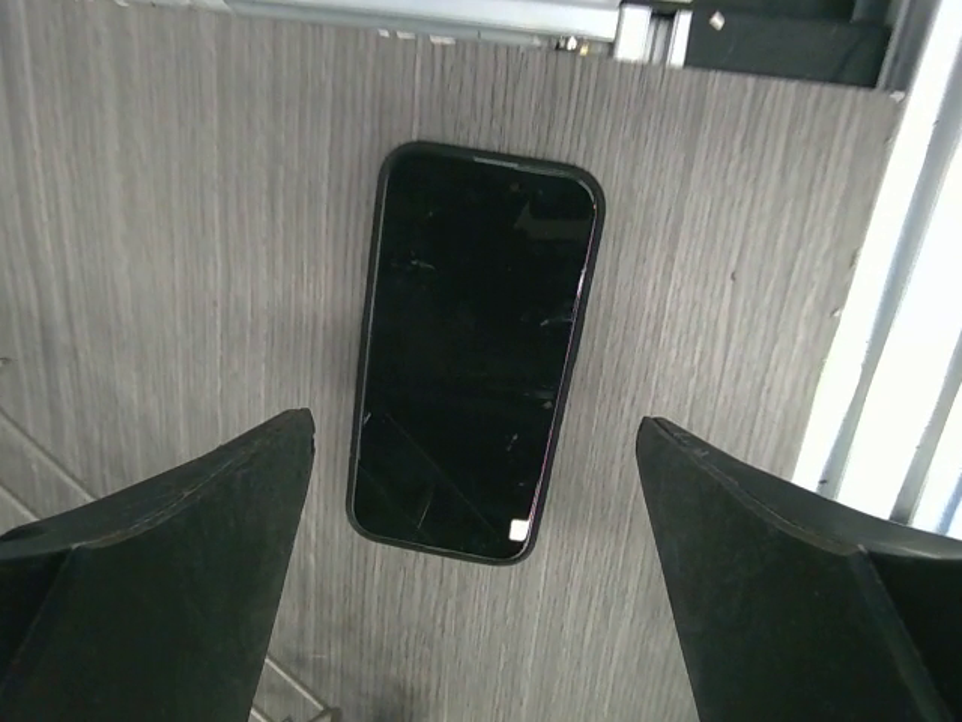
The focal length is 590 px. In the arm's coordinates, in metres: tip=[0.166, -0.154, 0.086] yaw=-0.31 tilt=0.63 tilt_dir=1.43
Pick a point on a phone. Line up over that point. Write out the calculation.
Phone: at (474, 349)
Where the gripper would land: (498, 364)
Error right in the image ≈ -0.008 m
Error up in the image ≈ 0.005 m
Image right, in the arm's axes = (cos(yaw), sin(yaw)) = (cos(-0.31), sin(-0.31)) = (0.952, -0.305)
Image up, in the arm's axes = (-sin(yaw), cos(yaw)) = (0.305, 0.952)
Move = error right × image right + error up × image up = -0.008 × (0.952, -0.305) + 0.005 × (0.305, 0.952) = (-0.006, 0.007) m
Goal = tip + move = (0.166, -0.154) + (-0.006, 0.007) = (0.160, -0.147) m
Length of the move = √((-0.006)² + 0.007²) = 0.009 m
Lined up before the move (within 0.02 m)? 0.009 < 0.02, so yes
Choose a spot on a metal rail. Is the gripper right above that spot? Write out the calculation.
Metal rail: at (887, 301)
Where the gripper would land: (498, 364)
Error right in the image ≈ 0.134 m
Error up in the image ≈ 0.024 m
Image right, in the arm's axes = (cos(yaw), sin(yaw)) = (cos(-0.31), sin(-0.31)) = (0.952, -0.305)
Image up, in the arm's axes = (-sin(yaw), cos(yaw)) = (0.305, 0.952)
Move = error right × image right + error up × image up = 0.134 × (0.952, -0.305) + 0.024 × (0.305, 0.952) = (0.135, -0.018) m
Goal = tip + move = (0.166, -0.154) + (0.135, -0.018) = (0.301, -0.172) m
Length of the move = √(0.135² + (-0.018)²) = 0.136 m
Lined up (within 0.02 m)? 0.136 ≥ 0.02, so no
